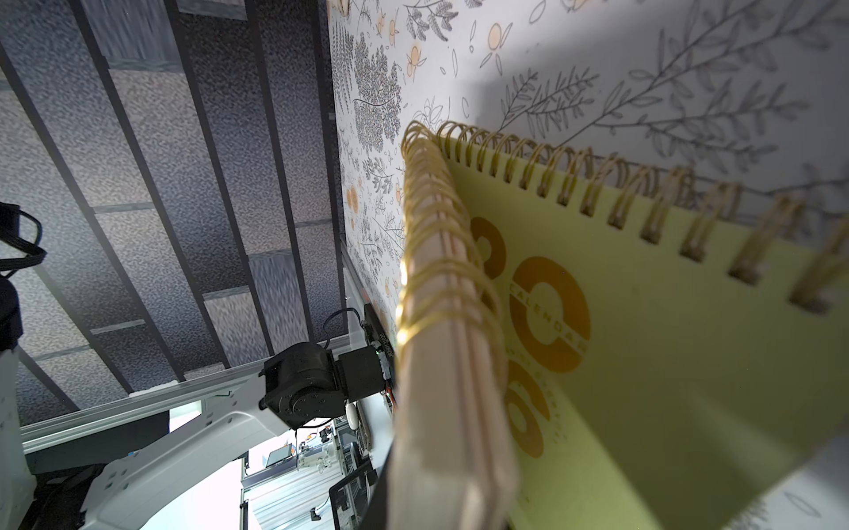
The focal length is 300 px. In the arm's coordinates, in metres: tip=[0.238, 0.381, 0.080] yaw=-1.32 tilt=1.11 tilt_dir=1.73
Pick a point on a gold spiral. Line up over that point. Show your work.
Gold spiral: at (673, 192)
Spot straight below the gripper: (532, 391)
Gap right in the image ~ 0.019 m
Gap up in the image ~ 0.070 m
Image right, in the arm's axes = (cos(yaw), sin(yaw)) = (cos(-1.32), sin(-1.32)) = (0.248, -0.969)
Image up, in the arm's axes = (-sin(yaw), cos(yaw)) = (0.969, 0.248)
Move = gap right * image right + gap up * image up = 0.019 * (0.248, -0.969) + 0.070 * (0.969, 0.248) = (0.073, -0.001) m
Target = tip + move = (0.238, 0.381) + (0.073, -0.001) = (0.311, 0.380) m
Length of the move = sqrt(0.073**2 + (-0.001)**2) = 0.073 m
Lined up already (within 0.02 m)? 0.073 >= 0.02, so no
